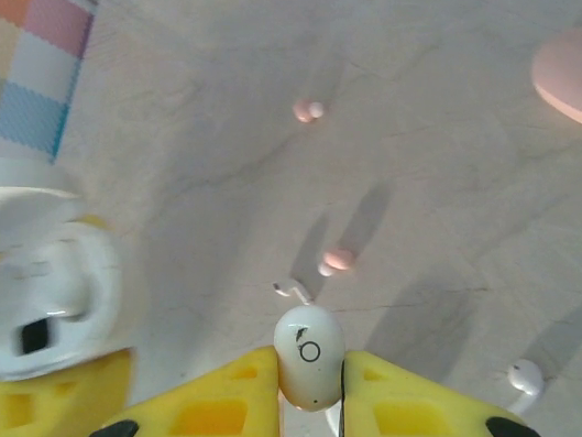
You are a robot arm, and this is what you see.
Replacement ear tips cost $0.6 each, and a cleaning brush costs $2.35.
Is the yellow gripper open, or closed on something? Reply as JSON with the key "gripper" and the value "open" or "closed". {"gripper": "closed"}
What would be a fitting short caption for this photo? Gripper among scattered earbuds
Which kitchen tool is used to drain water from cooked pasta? A colander
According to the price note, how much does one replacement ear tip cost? $0.6
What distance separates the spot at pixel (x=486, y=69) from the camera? About 27.7 centimeters
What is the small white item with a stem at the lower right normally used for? Listening to audio
